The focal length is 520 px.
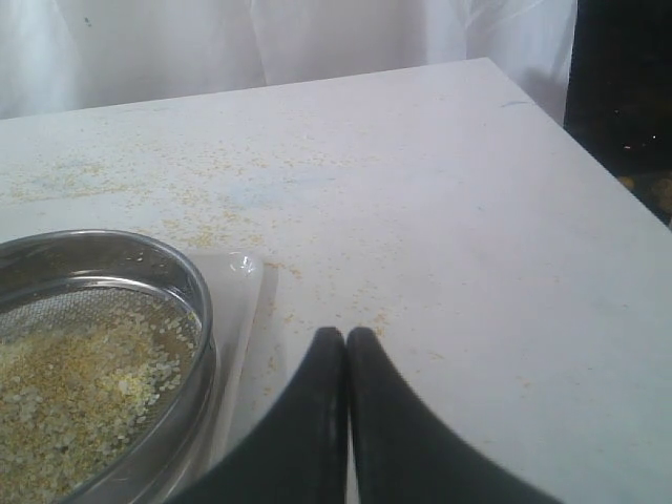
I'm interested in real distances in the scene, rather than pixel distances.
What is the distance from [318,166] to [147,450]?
1.076 ft

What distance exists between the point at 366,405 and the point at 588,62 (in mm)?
1995

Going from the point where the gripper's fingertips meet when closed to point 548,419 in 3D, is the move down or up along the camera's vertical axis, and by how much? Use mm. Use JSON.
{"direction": "down", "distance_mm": 64}

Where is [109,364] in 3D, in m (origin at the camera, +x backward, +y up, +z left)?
(-0.312, -0.080, 0.135)

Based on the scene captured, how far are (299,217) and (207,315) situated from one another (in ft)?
0.531

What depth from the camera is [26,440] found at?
0.275 metres

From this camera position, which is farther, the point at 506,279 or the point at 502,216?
the point at 502,216

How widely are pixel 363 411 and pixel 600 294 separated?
305 mm

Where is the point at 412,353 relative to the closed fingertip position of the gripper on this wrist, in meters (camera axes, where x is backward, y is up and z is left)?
(-0.194, -0.041, -0.045)

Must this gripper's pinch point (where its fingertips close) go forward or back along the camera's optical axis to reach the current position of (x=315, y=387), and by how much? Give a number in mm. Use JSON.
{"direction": "back", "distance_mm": 31}

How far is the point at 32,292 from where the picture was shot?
1.225 feet

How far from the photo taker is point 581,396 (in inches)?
11.01

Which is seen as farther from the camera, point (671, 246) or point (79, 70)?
point (79, 70)

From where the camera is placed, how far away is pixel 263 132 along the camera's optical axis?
1.931 ft

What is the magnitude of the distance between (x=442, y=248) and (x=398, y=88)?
0.320 metres

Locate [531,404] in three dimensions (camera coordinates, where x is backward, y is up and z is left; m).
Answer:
(-0.279, -0.093, -0.105)

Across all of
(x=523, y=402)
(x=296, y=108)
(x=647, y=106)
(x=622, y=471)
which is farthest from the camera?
(x=647, y=106)

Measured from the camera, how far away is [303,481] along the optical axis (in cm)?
6.2

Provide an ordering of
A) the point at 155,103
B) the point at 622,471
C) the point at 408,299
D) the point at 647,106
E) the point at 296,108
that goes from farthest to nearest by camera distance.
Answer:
the point at 647,106, the point at 155,103, the point at 296,108, the point at 408,299, the point at 622,471

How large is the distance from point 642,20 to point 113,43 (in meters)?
1.632

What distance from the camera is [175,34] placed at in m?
0.713

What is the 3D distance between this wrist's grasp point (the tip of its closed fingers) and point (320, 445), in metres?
0.048

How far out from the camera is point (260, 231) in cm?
43.3

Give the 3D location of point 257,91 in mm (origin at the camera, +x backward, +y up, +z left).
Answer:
(-692, 185, 103)

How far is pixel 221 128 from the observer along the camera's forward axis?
0.608m

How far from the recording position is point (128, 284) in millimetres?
368

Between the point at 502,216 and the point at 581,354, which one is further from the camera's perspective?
the point at 502,216
